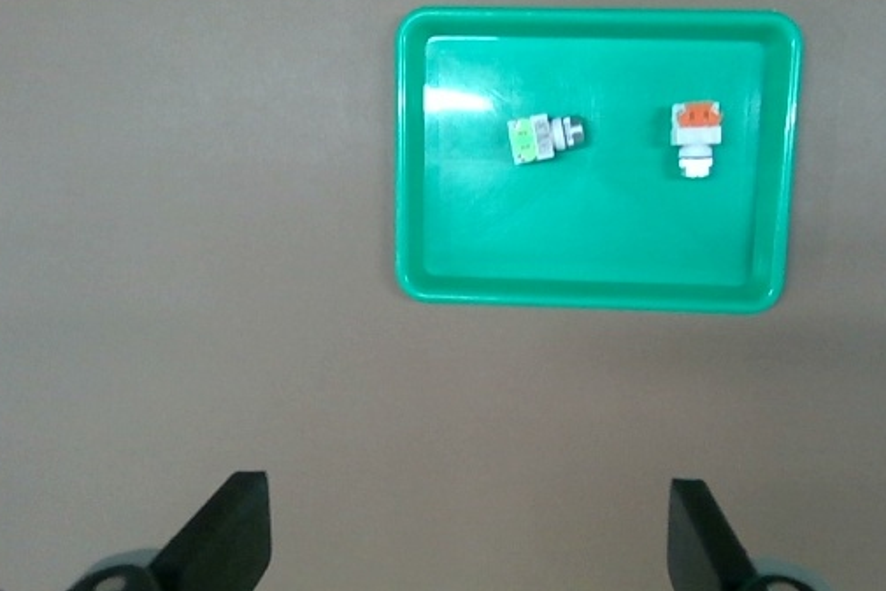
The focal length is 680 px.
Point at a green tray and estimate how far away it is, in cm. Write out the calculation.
Pixel: (599, 227)
Endpoints: (397, 157), (790, 162)
Size in pixels = √((790 - 397)² + (162 - 157)²) = 393 px
Real size ≈ 33.4 cm
Distance from the camera = focal length × real size / size in pixels = 680 × 33.4 / 393 = 57.8 cm
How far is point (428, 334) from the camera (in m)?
0.633
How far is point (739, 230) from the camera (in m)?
0.602
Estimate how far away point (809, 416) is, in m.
0.626
